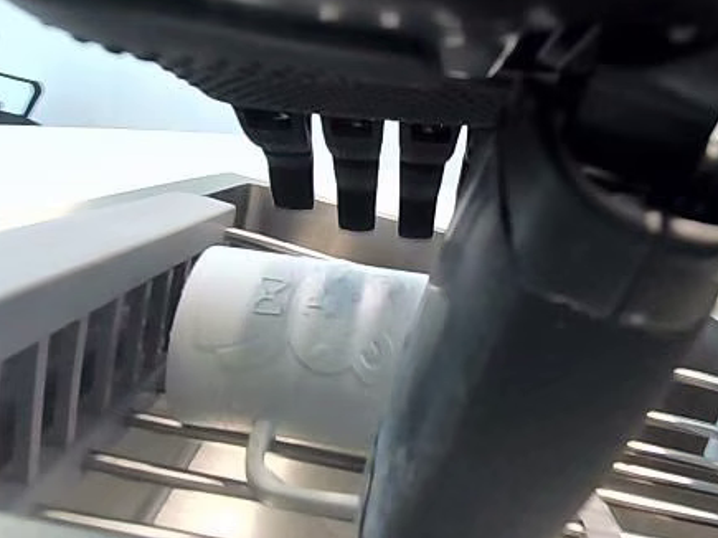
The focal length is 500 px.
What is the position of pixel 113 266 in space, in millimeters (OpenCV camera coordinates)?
(-63, -1, 144)

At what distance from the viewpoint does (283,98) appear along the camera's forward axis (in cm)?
8.4

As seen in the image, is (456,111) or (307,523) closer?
(456,111)

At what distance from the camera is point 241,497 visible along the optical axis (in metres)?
0.178

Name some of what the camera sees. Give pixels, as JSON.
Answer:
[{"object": "white mug", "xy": [302, 347]}]

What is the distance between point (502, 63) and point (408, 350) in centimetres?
4.0

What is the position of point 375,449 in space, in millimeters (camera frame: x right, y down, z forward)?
(3, 29, 82)

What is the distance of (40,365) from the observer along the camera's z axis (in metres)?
0.129

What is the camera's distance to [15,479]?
0.137 metres

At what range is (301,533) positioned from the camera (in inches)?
7.15

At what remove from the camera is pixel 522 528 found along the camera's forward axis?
0.071 meters

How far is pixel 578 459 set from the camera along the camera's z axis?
2.49 inches

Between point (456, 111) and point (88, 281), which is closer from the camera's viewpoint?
point (456, 111)

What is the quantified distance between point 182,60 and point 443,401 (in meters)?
0.056

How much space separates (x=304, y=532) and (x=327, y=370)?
0.087 m

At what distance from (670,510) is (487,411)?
22.6 centimetres

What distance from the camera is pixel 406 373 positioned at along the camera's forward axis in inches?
2.79

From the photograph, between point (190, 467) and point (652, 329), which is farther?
point (190, 467)
